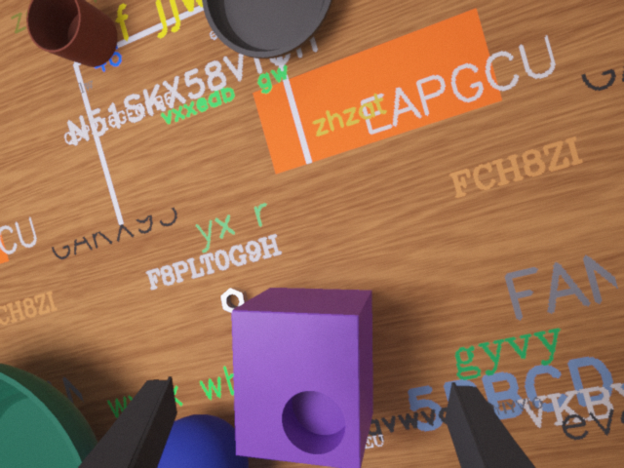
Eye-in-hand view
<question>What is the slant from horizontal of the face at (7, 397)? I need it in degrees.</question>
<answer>around 37 degrees</answer>
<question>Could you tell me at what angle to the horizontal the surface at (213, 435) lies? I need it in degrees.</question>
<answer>around 79 degrees</answer>
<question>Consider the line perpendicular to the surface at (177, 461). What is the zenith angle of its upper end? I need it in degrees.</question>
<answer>around 38 degrees</answer>
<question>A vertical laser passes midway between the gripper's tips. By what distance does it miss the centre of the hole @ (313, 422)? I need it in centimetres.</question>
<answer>around 4.8 cm</answer>
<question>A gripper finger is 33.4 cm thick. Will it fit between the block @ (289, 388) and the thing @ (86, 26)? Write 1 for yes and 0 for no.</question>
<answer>0</answer>
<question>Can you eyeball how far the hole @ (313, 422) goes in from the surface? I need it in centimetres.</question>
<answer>around 1.7 cm</answer>
